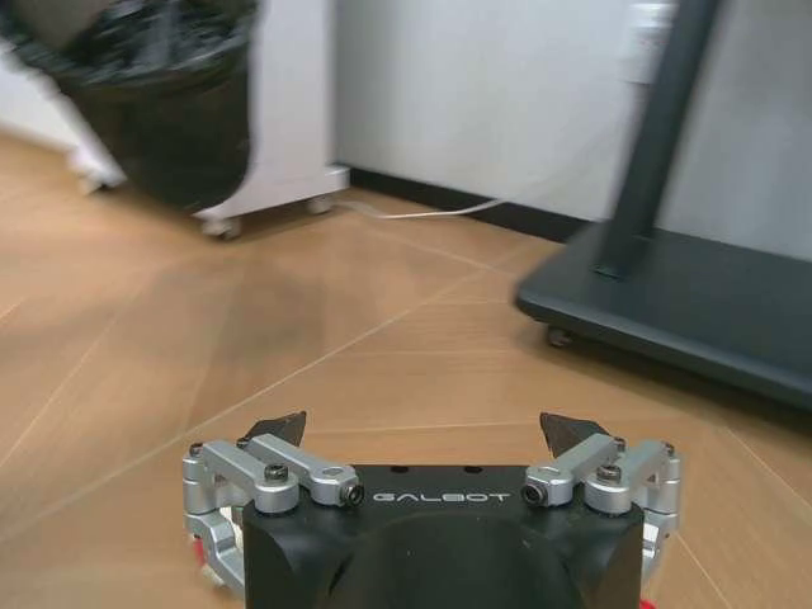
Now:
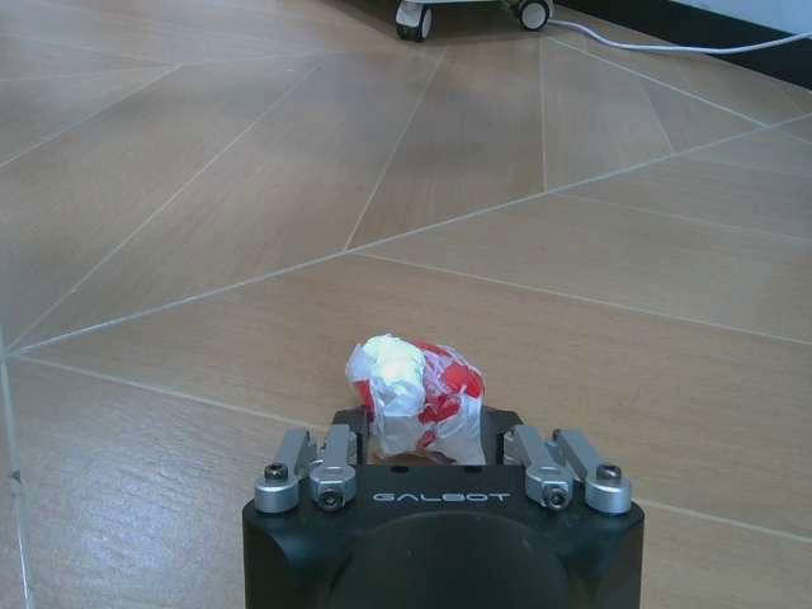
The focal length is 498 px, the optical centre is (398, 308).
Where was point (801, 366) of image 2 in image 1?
[486, 439]
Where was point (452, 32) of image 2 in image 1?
[255, 226]
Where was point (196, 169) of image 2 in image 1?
[50, 394]
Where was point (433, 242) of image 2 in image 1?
[248, 412]
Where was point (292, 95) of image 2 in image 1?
[126, 310]
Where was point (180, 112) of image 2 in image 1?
[28, 344]
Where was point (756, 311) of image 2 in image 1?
[464, 409]
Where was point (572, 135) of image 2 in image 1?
[350, 301]
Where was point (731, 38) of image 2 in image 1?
[460, 202]
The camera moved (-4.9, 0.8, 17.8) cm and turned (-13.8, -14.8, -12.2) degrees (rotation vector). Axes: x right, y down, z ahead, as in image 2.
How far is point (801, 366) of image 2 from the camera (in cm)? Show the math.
Same point in image 1: (486, 439)
Lens distortion: small
Without the rotation = (486, 439) rotated by (13.8, 14.8, 12.2) degrees = (602, 352)
Parallax in x = 602 - 801 = -199 px
Pixels from centre = 602 - 398 = 204 px
Depth = (focal length * move right - pixels from centre * move ahead) / parallax = (498 * (-4.9) - 204 * 17.8) / (-199) = (-2440.2 - 3631.2) / (-199) = -6071.4 / (-199) = 30.5 cm
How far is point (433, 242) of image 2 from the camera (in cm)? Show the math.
Same point in image 1: (248, 412)
Lens distortion: small
Without the rotation = (248, 412) rotated by (13.8, 14.8, 12.2) degrees = (377, 270)
Parallax in x = 377 - 433 = -56 px
Pixels from centre = 377 - 398 = -21 px
Depth = (focal length * move right - pixels from centre * move ahead) / parallax = (498 * (-4.9) - (-21) * 17.8) / (-56) = (-2440.2 - (-373.8)) / (-56) = -2066.4 / (-56) = 36.9 cm
